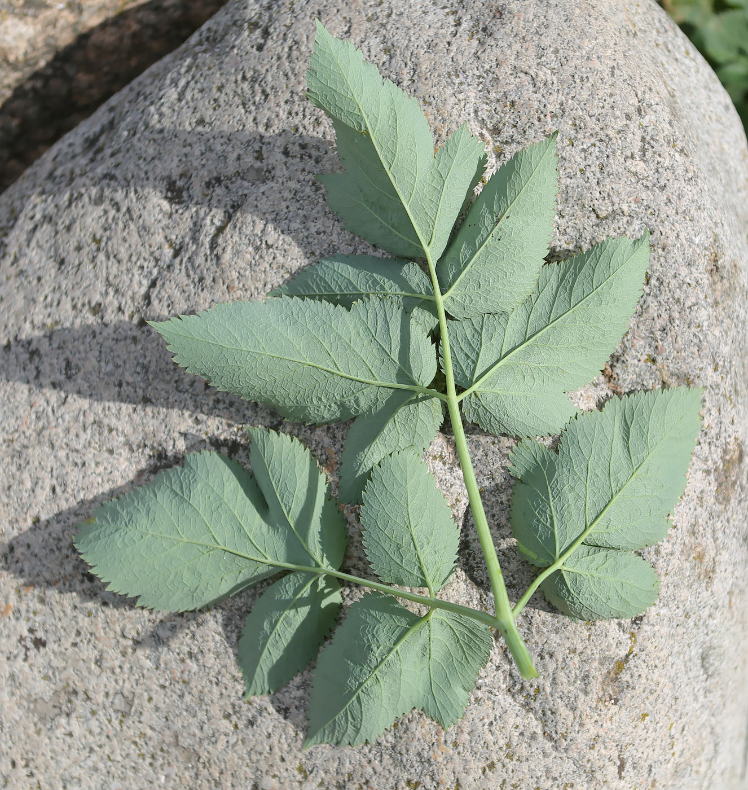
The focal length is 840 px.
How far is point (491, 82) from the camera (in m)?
0.334
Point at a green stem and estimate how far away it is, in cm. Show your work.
Location: (477, 501)
Opposite edges: (426, 252), (528, 679)
Span in the image = √((528 - 426)² + (679 - 252)²) = 439 px
True span ≈ 15.5 cm
Distance from the camera = focal length · true span / span in the image = 840 · 15.5 / 439 = 29.7 cm
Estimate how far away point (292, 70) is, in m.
0.338
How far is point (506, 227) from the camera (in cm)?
30.0
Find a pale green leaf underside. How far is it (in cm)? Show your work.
Location: (306, 353)
Opposite edges: (168, 343), (434, 363)
Span in the image = √((434 - 168)² + (363 - 343)²) = 267 px
True span ≈ 9.4 cm
Distance from the camera = focal length · true span / span in the image = 840 · 9.4 / 267 = 29.6 cm
